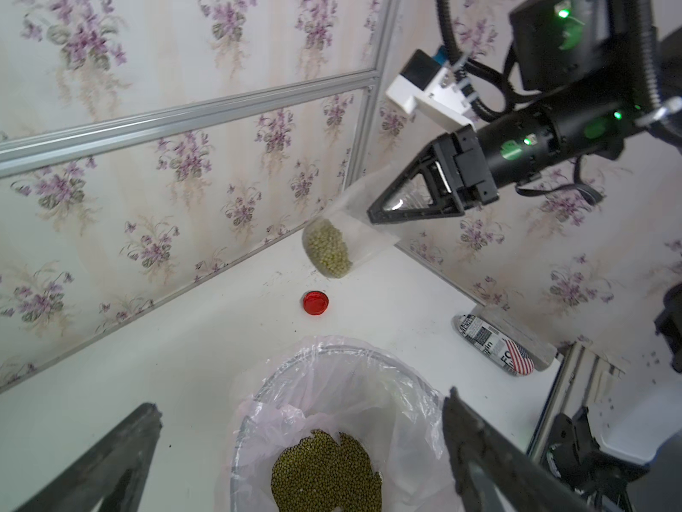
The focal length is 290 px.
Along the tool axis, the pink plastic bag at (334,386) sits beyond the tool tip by 8 inches.
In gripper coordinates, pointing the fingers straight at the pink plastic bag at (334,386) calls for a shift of 2 inches right and 9 inches down.
